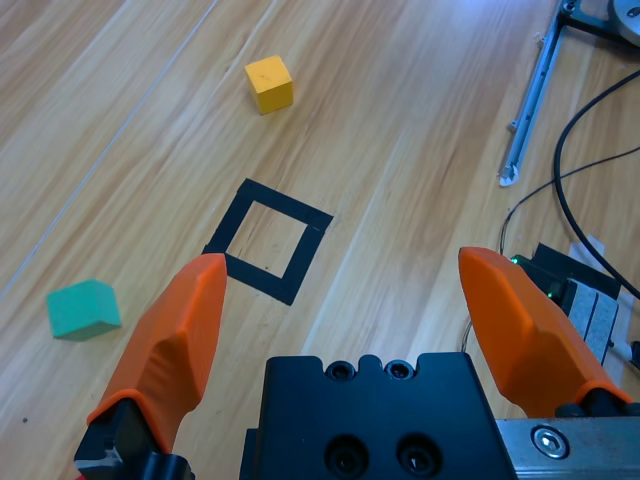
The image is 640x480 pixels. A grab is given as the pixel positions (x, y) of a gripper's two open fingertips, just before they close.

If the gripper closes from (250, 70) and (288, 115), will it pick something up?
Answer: Yes

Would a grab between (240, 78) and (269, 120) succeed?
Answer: Yes

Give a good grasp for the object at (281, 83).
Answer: [[244, 101], [295, 83]]

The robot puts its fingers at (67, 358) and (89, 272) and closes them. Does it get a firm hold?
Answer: Yes

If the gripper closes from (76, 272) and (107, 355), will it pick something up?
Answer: Yes

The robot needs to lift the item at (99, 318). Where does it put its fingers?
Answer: [[76, 280], [107, 346]]

